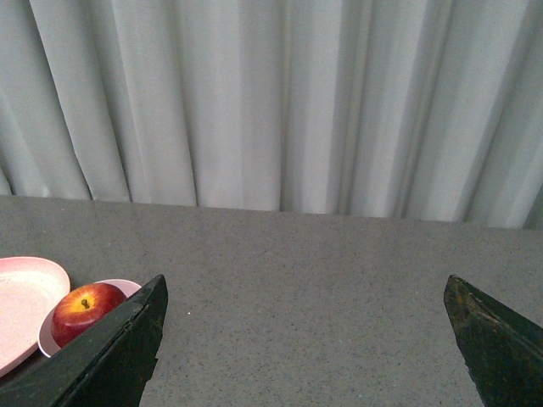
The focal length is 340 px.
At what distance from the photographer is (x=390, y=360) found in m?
0.403

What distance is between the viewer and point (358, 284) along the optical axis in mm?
511

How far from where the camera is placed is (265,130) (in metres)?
0.621

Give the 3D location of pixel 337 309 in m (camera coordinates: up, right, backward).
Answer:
(-0.141, 0.091, -0.470)

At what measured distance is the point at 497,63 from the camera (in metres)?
0.525

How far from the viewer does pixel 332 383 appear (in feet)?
1.237

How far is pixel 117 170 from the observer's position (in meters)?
0.678

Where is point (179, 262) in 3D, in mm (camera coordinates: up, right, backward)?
(-90, -151, -553)

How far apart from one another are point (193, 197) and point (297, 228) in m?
0.235

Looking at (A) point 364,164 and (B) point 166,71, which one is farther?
(A) point 364,164

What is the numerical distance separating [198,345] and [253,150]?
1.177ft

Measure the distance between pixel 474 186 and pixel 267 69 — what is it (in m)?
0.460

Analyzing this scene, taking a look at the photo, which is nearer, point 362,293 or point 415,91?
point 362,293

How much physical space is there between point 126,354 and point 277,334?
0.380 metres

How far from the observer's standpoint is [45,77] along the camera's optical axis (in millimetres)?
585

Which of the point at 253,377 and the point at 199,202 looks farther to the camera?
the point at 199,202

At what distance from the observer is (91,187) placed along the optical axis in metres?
0.698

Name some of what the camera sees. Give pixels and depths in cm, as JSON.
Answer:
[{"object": "apple", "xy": [89, 311], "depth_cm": 35.3}, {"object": "bowl", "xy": [46, 337], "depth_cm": 38.6}]
